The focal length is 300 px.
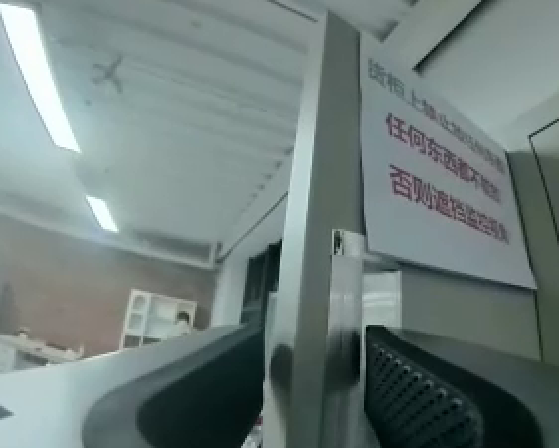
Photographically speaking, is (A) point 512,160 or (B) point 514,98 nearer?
(A) point 512,160

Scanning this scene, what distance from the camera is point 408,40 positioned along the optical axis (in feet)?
3.394

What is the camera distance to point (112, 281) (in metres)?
4.533

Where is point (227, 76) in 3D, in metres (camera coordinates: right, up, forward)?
(-0.318, 0.844, 1.613)

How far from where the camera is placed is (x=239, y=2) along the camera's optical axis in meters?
1.148

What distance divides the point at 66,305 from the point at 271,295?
3.315 m

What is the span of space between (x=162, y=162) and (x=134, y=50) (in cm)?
129.9

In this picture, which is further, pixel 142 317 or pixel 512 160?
pixel 142 317

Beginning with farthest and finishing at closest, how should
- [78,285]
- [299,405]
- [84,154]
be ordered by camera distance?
[78,285] > [84,154] > [299,405]

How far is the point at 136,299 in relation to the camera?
4.551 m

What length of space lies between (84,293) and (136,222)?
1.396 m

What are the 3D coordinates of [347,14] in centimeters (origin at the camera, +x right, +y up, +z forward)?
(28.9, 94.1, 113.1)

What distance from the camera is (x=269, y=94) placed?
1709 mm

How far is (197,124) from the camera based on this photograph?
6.849ft

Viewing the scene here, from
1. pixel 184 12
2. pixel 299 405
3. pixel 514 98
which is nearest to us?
pixel 299 405

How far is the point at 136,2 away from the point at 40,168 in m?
2.944

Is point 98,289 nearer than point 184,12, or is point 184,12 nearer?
point 184,12

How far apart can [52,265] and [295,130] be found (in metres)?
4.523

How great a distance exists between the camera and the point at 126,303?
4.512 m

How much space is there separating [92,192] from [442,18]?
3245 millimetres

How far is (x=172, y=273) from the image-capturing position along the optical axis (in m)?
4.882

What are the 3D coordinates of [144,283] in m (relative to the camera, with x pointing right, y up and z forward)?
(-2.150, -0.974, 4.690)

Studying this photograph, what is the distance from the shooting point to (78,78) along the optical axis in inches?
67.62
